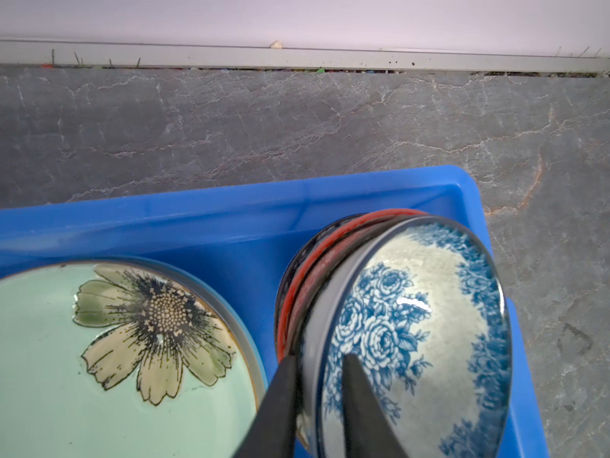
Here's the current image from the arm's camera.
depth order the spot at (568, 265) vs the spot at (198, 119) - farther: spot at (568, 265)
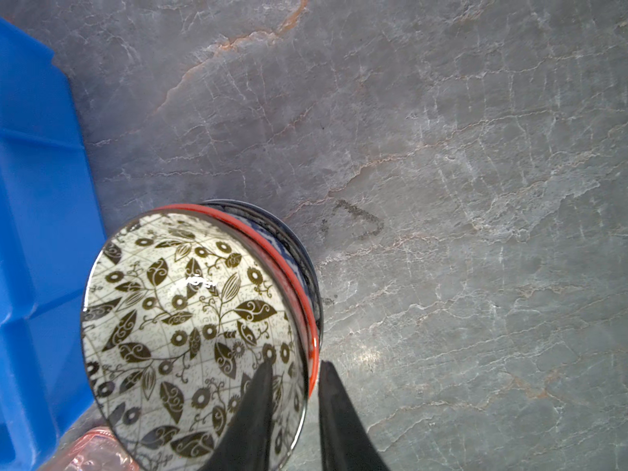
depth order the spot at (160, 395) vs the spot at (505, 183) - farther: spot at (505, 183)
